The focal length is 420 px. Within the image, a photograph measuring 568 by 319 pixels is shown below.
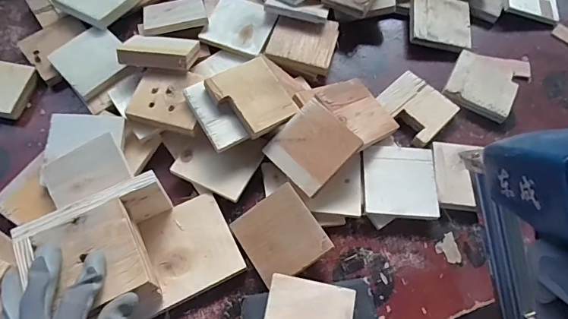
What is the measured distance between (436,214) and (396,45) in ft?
0.903

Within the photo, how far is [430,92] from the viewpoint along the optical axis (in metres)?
0.577

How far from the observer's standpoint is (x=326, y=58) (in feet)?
1.904

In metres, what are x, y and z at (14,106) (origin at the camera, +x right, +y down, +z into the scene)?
(-0.352, -0.069, 0.552)

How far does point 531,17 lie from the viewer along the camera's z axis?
648 millimetres

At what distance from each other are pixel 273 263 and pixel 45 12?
497 mm

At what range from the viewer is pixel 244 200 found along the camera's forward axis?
519 millimetres

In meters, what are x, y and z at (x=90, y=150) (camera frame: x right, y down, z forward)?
(-0.222, -0.010, 0.485)

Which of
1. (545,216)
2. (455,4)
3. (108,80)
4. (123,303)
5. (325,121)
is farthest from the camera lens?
(455,4)

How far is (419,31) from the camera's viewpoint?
24.31 inches

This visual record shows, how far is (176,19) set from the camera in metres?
0.592

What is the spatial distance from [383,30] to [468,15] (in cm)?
12.5

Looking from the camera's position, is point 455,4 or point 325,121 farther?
point 455,4

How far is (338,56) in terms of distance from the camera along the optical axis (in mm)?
631

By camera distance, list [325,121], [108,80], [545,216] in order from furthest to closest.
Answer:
[108,80] → [325,121] → [545,216]

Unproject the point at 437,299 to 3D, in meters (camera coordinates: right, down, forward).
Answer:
(0.174, 0.159, 0.480)

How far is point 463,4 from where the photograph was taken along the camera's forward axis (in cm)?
63.8

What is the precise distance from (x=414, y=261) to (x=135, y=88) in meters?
0.406

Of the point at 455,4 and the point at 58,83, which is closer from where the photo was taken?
the point at 58,83

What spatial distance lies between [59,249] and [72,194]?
0.099m

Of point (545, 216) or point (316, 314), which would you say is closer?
point (545, 216)

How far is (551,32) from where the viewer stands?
0.653m

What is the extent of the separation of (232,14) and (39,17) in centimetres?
28.3
